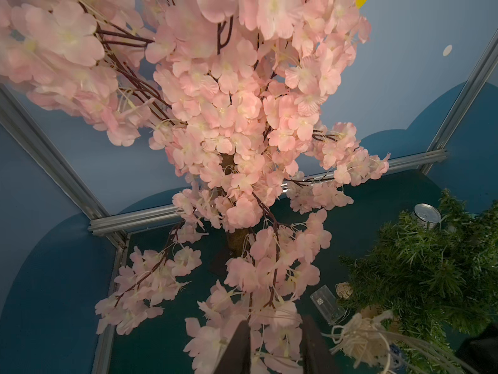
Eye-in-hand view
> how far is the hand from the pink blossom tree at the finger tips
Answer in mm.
239 millimeters
